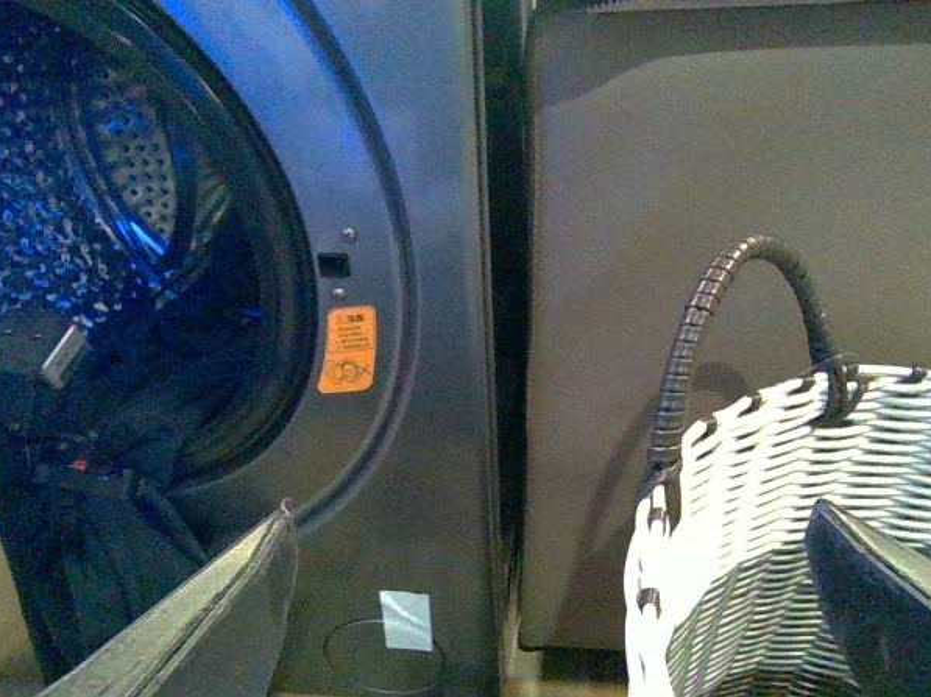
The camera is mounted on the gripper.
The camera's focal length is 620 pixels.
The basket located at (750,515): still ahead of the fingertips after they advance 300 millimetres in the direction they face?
No
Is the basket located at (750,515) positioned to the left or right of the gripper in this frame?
Right
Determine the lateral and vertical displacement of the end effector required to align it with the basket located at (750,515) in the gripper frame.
137 millimetres right, 165 millimetres down
